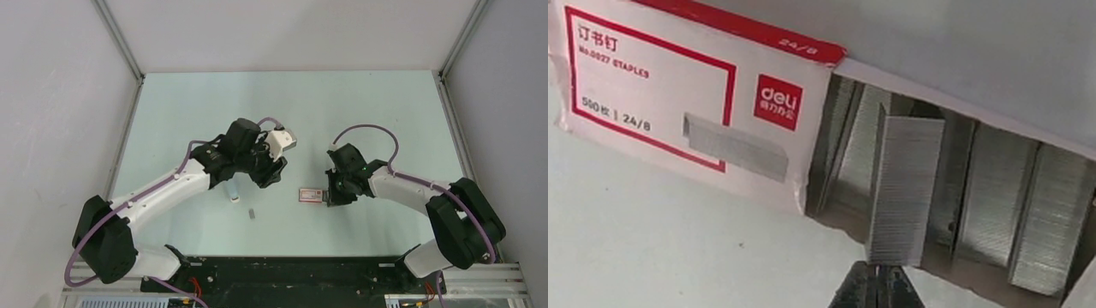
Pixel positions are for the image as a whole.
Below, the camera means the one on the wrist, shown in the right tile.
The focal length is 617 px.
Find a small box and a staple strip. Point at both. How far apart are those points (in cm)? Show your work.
Small box: at (688, 82), depth ~ 12.8 cm
Staple strip: at (906, 186), depth ~ 12.5 cm
Gap in the image plane ~ 5.0 cm
Depth gap = 12.8 - 12.5 = 0.3 cm
Distance = sqrt(gap in the image plane**2 + depth gap**2) = sqrt(5.0**2 + 0.3**2) = 5.0 cm
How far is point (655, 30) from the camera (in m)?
0.125
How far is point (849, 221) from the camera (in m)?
0.138
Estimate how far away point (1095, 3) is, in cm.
10.8
